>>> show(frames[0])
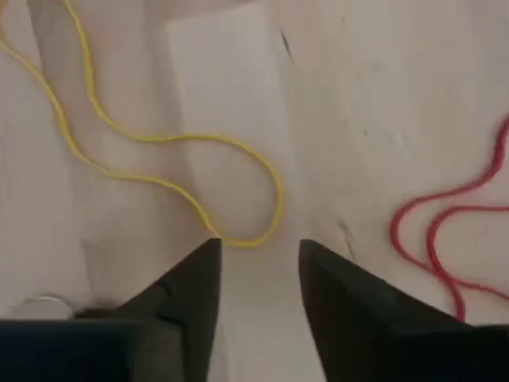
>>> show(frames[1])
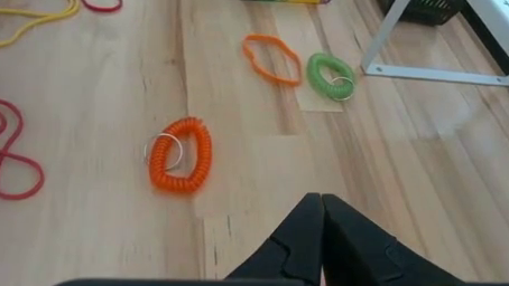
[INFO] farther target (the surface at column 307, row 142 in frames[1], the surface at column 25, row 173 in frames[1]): The surface at column 307, row 142 in frames[1].
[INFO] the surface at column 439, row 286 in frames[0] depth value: 5.5 inches.
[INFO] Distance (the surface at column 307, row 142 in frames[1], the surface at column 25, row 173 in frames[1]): 7.5 inches.
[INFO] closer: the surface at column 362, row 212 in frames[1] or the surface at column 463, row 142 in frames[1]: The surface at column 362, row 212 in frames[1].
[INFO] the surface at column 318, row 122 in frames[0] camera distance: 5.4 inches.
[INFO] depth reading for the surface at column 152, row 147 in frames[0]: 5.4 inches.
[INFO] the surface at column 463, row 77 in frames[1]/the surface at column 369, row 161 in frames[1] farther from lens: The surface at column 463, row 77 in frames[1].
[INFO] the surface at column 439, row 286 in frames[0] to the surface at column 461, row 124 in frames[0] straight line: 2.5 inches.
